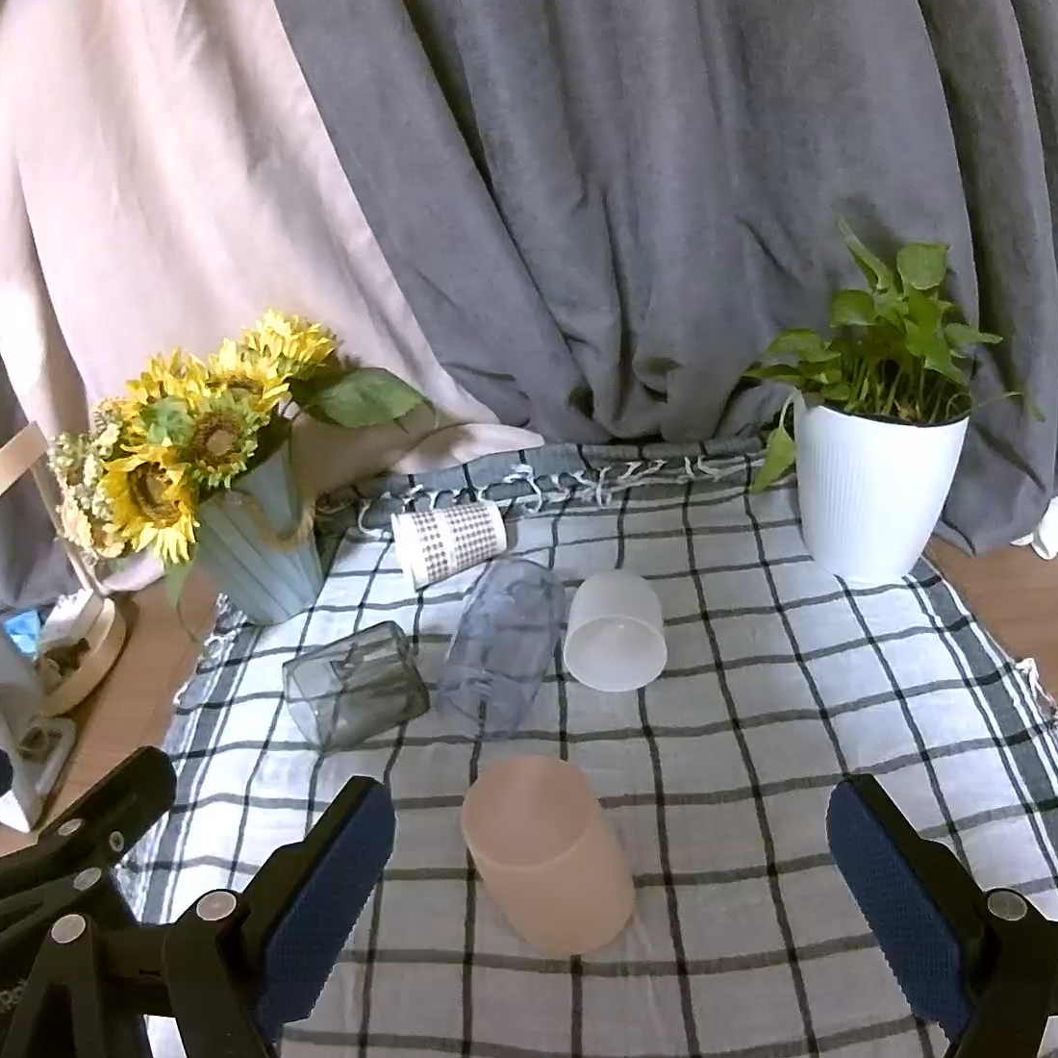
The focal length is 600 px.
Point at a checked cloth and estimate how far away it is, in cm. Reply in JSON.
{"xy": [743, 1050], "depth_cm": 23.4}
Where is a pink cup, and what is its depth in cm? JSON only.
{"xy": [544, 850], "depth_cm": 22.6}
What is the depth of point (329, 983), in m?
0.275
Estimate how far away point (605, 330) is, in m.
0.509
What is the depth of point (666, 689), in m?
0.417
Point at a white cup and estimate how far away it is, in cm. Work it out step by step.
Pixel: (614, 646)
Endpoints: (615, 571), (615, 692)
Apparent span = 692 − 571 = 121 px
Physical span ≈ 8.4 cm
Distance from the camera = focal length × physical span ÷ apparent span = 600 × 8.4 ÷ 121 = 41.7 cm
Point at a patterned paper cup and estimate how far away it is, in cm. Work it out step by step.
Pixel: (438, 542)
Endpoints: (397, 553), (506, 532)
Apparent span = √((506 − 397)² + (553 − 532)²) = 111 px
Physical span ≈ 10.0 cm
Distance from the camera = focal length × physical span ÷ apparent span = 600 × 10.0 ÷ 111 = 54.1 cm
